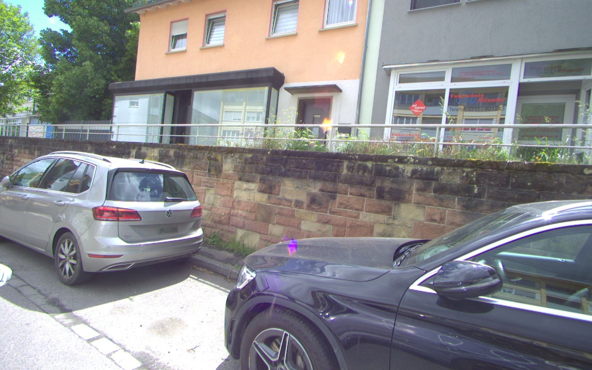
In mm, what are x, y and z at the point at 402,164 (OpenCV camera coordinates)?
(1448, -383, 4201)

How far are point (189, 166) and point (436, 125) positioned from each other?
4705mm

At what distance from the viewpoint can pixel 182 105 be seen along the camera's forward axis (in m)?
12.3

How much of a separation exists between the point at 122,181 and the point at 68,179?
0.81 m

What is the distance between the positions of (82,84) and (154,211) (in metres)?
14.3

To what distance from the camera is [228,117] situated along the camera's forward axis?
1102cm

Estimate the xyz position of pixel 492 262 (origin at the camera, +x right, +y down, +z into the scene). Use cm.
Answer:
(169, 58, 264)

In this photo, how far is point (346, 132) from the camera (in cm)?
880

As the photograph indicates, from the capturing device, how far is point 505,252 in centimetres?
154

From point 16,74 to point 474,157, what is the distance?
25375mm

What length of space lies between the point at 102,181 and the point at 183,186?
105cm

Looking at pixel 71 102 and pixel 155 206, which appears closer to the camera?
pixel 155 206

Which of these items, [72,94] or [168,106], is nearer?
[168,106]

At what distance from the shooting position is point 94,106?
14.9 meters

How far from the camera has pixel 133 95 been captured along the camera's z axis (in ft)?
41.9

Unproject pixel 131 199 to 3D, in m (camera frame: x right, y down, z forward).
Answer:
(-2.05, 0.07, 3.75)

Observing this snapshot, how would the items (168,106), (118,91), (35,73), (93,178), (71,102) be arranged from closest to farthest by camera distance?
(93,178)
(168,106)
(118,91)
(71,102)
(35,73)

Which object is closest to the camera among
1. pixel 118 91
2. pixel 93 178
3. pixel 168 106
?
pixel 93 178

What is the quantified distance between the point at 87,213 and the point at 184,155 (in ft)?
10.2

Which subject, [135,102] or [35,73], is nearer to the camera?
[135,102]

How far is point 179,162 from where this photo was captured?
652cm

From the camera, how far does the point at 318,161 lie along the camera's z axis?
4800mm

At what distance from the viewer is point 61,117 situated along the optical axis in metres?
15.4
